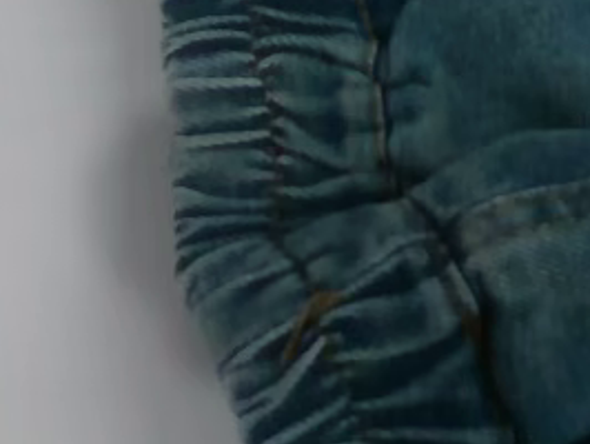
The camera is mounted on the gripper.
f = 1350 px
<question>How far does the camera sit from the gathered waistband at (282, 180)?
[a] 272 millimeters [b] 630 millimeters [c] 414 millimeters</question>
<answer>[a] 272 millimeters</answer>
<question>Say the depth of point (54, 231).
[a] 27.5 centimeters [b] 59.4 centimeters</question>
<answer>[a] 27.5 centimeters</answer>
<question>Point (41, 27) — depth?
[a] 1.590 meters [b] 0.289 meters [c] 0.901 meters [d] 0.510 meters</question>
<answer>[b] 0.289 meters</answer>
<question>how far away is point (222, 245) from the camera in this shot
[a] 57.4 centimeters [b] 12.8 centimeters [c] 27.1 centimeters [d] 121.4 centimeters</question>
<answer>[c] 27.1 centimeters</answer>
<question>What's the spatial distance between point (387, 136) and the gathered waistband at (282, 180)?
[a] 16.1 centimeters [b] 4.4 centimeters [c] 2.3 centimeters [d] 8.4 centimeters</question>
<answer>[c] 2.3 centimeters</answer>
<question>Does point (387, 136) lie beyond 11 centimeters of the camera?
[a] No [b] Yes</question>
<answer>[b] Yes</answer>
